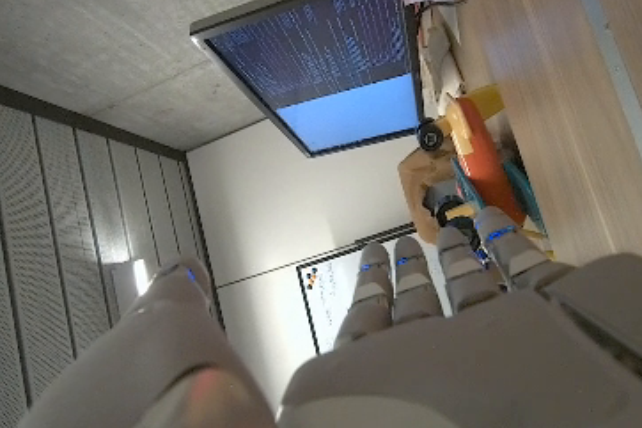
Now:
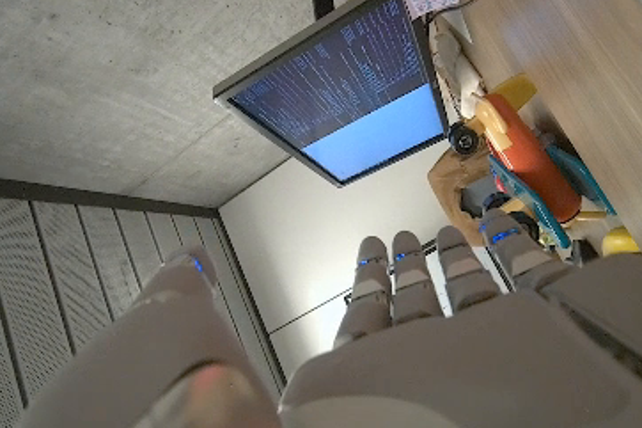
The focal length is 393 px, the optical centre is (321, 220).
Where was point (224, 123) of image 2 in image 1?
[205, 65]
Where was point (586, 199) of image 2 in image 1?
[529, 219]
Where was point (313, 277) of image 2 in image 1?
[273, 243]
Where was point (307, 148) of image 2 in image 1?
[282, 110]
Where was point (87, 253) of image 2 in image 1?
[37, 167]
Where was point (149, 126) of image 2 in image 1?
[125, 50]
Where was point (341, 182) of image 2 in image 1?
[311, 153]
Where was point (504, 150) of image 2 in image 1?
[465, 155]
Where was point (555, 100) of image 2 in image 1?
[517, 119]
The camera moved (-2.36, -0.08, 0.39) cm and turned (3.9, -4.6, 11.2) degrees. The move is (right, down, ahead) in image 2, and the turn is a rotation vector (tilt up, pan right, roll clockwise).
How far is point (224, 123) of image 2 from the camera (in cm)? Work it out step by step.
In image 1: (205, 65)
Lens distortion: small, but non-square pixels can throw off triangulation
Depth by eye ≈ 186.0 cm
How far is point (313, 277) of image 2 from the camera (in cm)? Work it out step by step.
In image 1: (273, 243)
Lens distortion: small
Corrected for the turn = (273, 243) rotated by (-3.9, 4.6, -11.2) degrees = (312, 275)
Shift in y = 275 - 277 = -2 px, too small to triangulate
Depth by eye ≈ 239.9 cm
